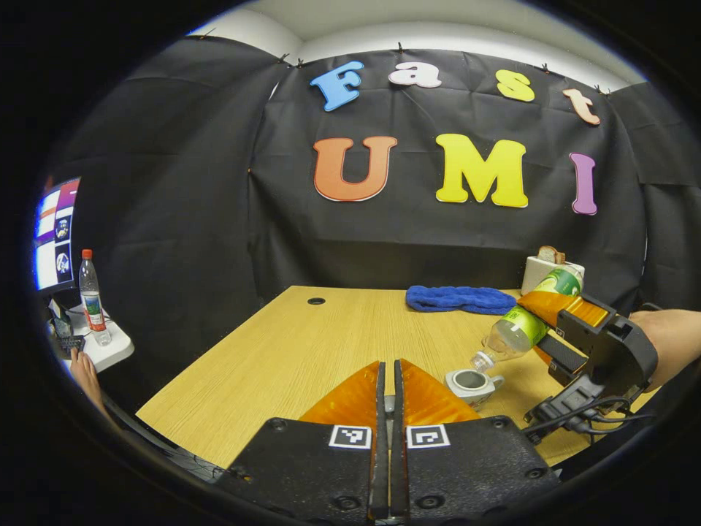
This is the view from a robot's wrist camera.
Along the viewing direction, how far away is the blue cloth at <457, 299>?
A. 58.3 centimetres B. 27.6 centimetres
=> A
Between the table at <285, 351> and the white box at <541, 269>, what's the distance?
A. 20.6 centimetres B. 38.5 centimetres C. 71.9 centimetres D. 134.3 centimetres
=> C
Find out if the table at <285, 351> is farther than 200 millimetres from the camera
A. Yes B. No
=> A
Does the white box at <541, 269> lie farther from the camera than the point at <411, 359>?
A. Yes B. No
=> A
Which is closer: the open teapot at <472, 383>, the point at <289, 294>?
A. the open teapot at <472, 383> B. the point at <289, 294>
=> A
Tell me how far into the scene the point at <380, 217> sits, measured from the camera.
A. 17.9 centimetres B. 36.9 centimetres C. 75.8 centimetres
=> C
